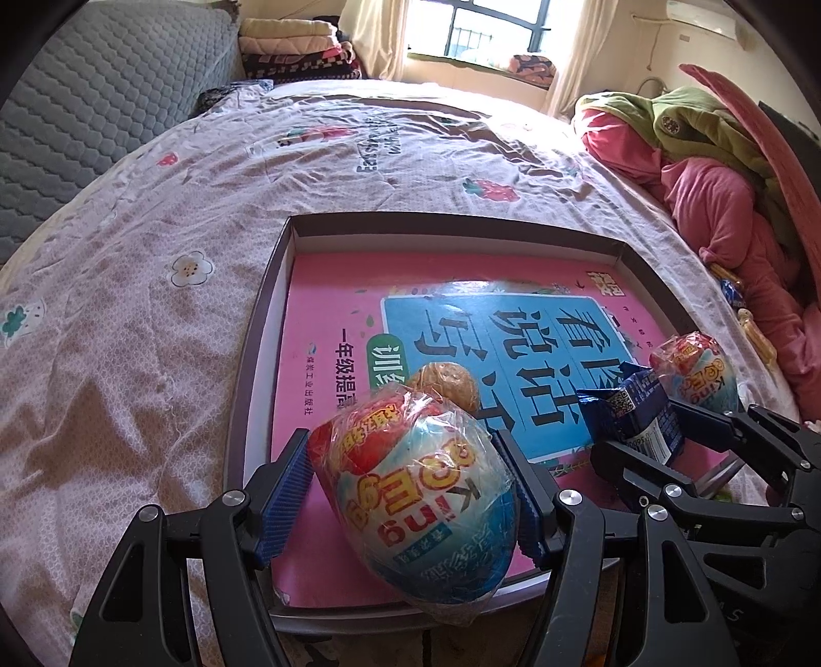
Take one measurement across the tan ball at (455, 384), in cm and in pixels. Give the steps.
Actual size: about 2.7 cm
Edges: (419, 369), (479, 395)
Size in pixels = sqrt((479 - 419)^2 + (395 - 369)^2) = 65 px
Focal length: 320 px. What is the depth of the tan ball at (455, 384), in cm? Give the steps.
Depth = focal length * actual size / size in pixels = 320 * 2.7 / 65 = 13.3 cm
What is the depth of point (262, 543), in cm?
6.2
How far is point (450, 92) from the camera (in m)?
0.97
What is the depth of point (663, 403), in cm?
11.9
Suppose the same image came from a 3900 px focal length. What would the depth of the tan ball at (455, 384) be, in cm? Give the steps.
Depth = focal length * actual size / size in pixels = 3900 * 2.7 / 65 = 162.0 cm
